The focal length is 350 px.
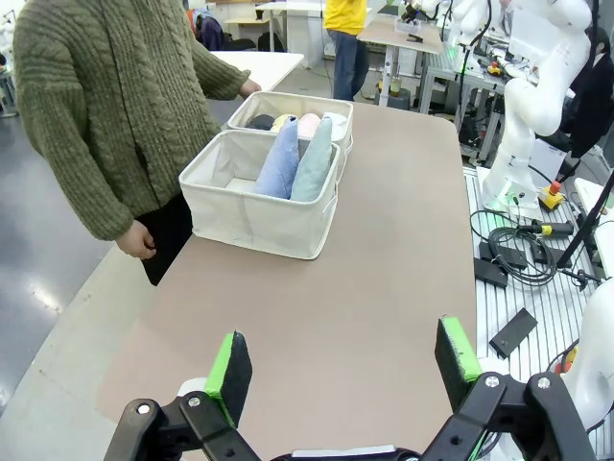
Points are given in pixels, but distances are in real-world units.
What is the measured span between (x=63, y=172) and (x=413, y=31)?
282.2cm

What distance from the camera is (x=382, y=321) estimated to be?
581 mm

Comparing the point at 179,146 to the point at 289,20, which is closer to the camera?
the point at 179,146

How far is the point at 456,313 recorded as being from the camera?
0.589 m

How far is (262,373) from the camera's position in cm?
51.3

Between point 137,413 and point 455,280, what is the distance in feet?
2.157

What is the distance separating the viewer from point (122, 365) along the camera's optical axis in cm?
50.2

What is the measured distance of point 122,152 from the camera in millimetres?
610

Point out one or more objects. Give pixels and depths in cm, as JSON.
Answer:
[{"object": "pale teal towel", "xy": [313, 161], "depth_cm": 66.2}, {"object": "lavender-blue towel", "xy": [278, 159], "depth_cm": 68.1}]

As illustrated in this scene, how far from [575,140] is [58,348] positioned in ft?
11.629

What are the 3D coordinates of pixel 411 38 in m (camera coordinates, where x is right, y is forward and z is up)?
(0.812, 2.301, 1.502)

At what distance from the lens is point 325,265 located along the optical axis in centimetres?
66.6

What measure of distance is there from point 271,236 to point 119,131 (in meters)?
0.368

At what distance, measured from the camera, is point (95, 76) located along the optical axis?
506mm

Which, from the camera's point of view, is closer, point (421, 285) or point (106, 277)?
point (421, 285)

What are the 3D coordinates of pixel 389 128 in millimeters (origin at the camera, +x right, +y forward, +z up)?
(267, 1060, 340)

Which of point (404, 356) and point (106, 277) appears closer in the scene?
point (404, 356)

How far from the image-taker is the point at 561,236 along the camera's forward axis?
91.8cm
